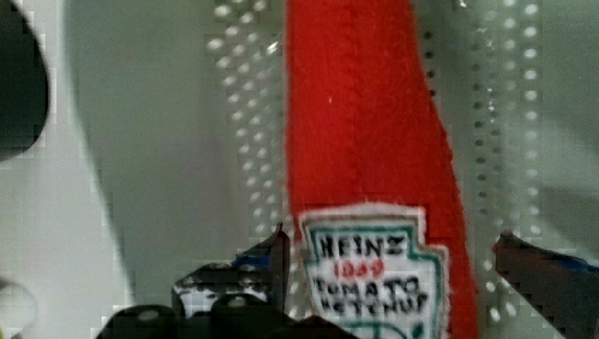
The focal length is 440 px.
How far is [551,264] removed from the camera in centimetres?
13.5

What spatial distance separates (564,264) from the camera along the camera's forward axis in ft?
0.425

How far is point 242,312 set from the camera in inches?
3.84

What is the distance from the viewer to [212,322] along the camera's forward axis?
10.2 cm

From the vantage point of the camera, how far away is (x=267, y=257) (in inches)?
5.14
